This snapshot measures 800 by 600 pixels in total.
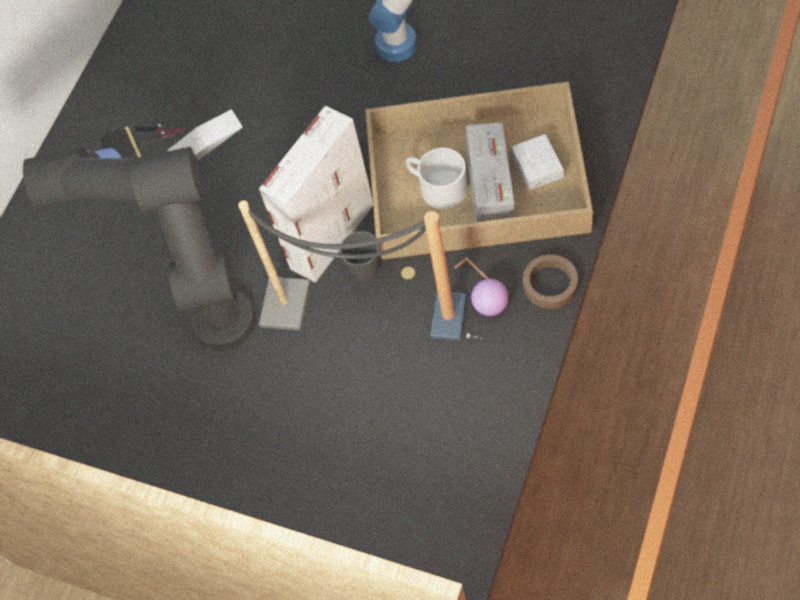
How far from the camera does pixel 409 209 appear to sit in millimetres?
2378

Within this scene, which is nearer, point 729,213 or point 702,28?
point 729,213

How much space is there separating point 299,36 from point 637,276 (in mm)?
1047

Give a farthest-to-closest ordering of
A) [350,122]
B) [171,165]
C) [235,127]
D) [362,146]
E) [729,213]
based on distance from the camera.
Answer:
[729,213] > [362,146] > [235,127] > [350,122] > [171,165]

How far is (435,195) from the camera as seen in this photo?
2331 mm

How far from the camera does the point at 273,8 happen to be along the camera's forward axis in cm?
266.4

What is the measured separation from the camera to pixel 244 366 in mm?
2262

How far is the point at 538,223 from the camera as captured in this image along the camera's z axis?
7.439 feet

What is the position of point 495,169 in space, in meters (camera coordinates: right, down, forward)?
(0.180, -0.246, 2.309)

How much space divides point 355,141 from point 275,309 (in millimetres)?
352

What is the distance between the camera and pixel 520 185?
237.4 centimetres

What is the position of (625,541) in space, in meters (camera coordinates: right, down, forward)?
(0.506, 0.541, 2.747)

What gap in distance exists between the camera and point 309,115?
8.256 feet

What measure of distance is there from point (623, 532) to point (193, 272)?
121.6cm

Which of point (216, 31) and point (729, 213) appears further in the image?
point (729, 213)

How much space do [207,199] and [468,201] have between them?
0.52 metres

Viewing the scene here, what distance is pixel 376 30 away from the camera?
8.537 feet

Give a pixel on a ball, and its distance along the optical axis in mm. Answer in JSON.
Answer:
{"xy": [489, 297], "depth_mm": 2200}
